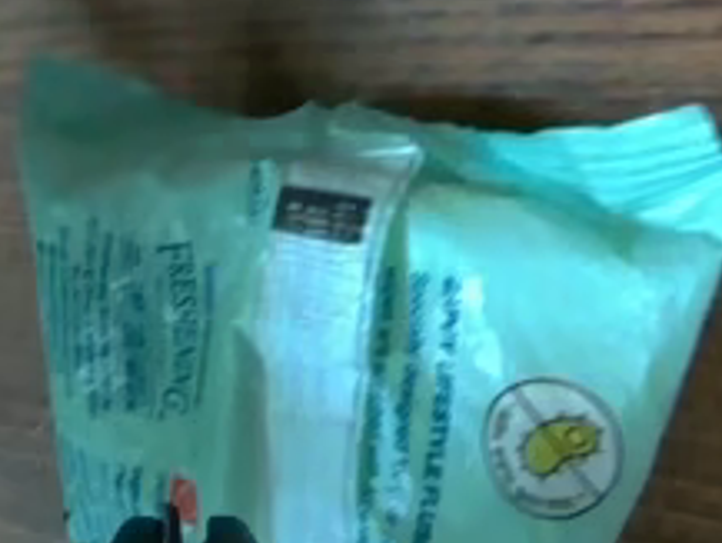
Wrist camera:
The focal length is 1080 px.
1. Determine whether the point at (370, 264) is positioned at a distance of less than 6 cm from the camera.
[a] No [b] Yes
a
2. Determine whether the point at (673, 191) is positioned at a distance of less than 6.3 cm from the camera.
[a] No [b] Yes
a
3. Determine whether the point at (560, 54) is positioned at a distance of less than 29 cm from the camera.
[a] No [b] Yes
b
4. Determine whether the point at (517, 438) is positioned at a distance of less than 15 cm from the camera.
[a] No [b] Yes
b
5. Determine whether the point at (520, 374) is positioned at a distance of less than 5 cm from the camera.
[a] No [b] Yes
a
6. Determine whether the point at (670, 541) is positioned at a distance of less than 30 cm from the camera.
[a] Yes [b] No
a
